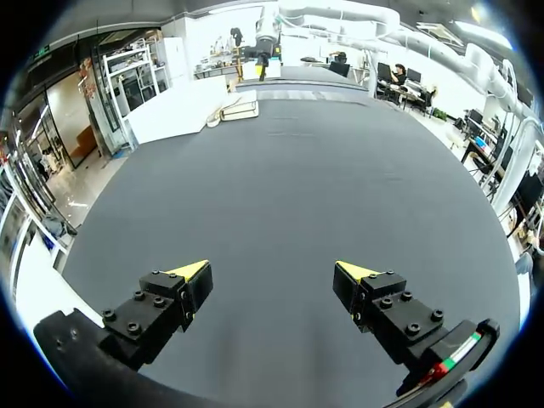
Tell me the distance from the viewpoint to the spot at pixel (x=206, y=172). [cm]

~39.3cm

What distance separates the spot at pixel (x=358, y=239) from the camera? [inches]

~10.1in

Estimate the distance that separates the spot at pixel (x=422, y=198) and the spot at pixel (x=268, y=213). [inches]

~13.7in

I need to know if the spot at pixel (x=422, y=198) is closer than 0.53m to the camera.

Yes

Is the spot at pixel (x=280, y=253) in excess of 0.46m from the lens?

No

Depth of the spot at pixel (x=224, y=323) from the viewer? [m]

~0.184m

